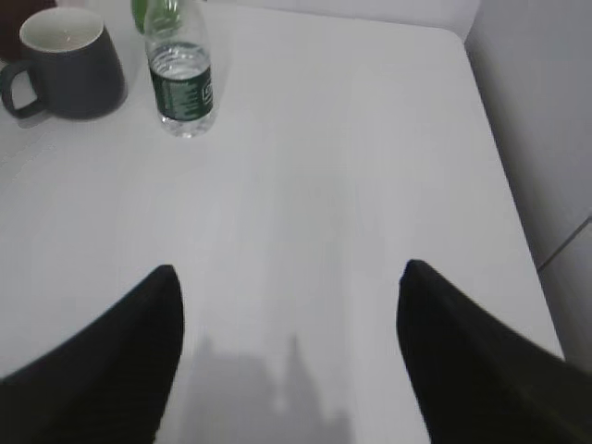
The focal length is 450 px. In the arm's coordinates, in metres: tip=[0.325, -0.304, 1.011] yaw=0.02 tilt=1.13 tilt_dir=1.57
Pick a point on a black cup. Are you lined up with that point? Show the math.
Black cup: pixel (70, 62)
Where the gripper would land if lowered vertically: below the image
Gap right in the image ≈ -0.191 m
Gap up in the image ≈ 0.314 m
Image right, in the arm's axes = (cos(yaw), sin(yaw)) = (cos(0.02), sin(0.02)) = (1.000, 0.020)
Image up, in the arm's axes = (-sin(yaw), cos(yaw)) = (-0.020, 1.000)
Move = gap right × image right + gap up × image up = -0.191 × (1.000, 0.020) + 0.314 × (-0.020, 1.000) = (-0.197, 0.310) m
Goal = tip + move = (0.325, -0.304) + (-0.197, 0.310) = (0.128, 0.006) m
Length of the move = √((-0.197)² + 0.310²) = 0.367 m
Lined up (within 0.02 m)? 0.367 ≥ 0.02, so no
